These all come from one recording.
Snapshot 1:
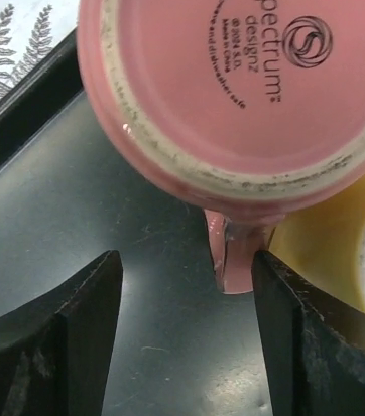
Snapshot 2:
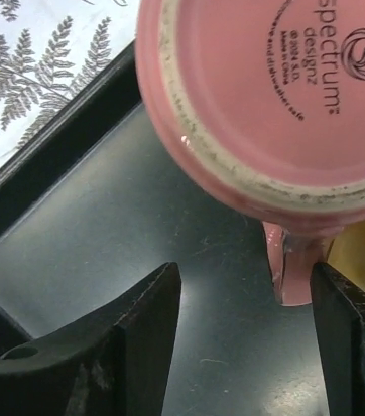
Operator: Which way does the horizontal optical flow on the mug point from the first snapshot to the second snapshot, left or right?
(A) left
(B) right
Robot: (B)
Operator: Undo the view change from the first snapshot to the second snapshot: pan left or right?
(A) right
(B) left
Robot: (A)
